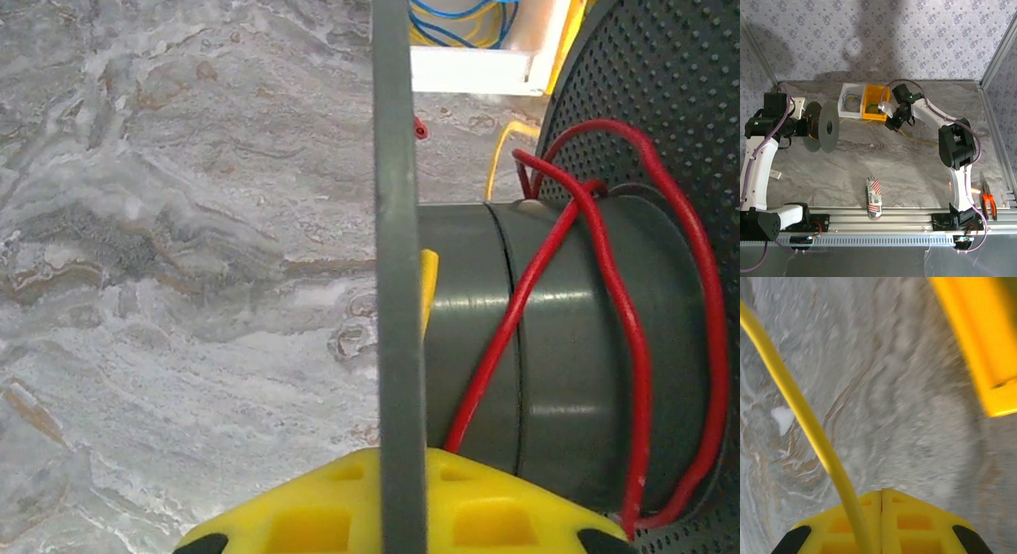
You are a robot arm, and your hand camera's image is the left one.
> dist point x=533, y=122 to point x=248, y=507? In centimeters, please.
The distance is about 37.6 cm.
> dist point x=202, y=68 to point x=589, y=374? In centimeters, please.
The distance is about 35.0 cm.
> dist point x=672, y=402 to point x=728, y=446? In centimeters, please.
The distance is about 1.3 cm.
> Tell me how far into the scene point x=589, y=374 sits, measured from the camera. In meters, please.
0.107 m or so.
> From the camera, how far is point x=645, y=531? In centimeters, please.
12.4 cm or so.
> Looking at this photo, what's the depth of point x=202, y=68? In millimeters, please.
Close to 366 mm.
